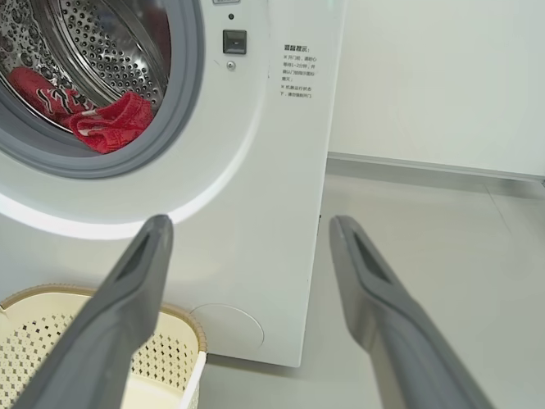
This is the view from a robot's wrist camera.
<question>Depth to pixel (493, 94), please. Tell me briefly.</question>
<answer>About 35.7 inches.</answer>
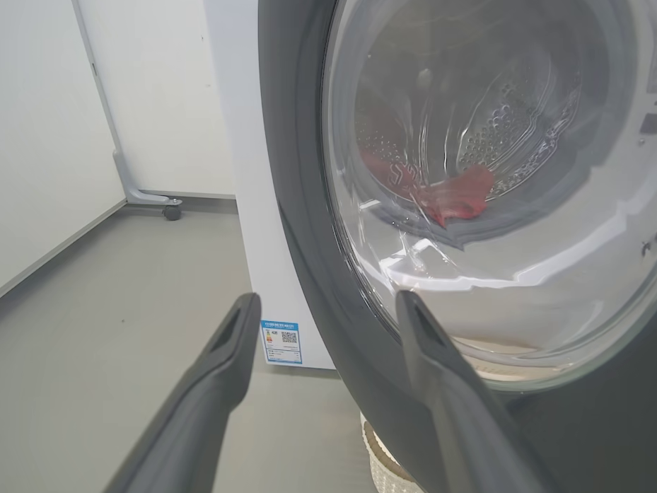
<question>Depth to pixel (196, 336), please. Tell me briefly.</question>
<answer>About 27.9 inches.</answer>
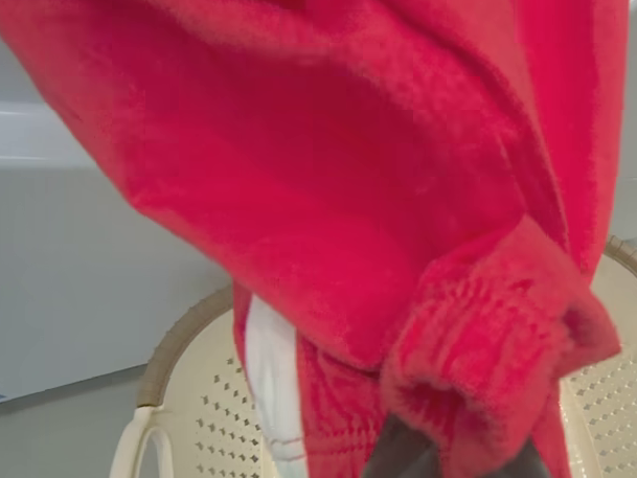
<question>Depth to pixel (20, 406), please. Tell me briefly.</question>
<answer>About 15.4 inches.</answer>
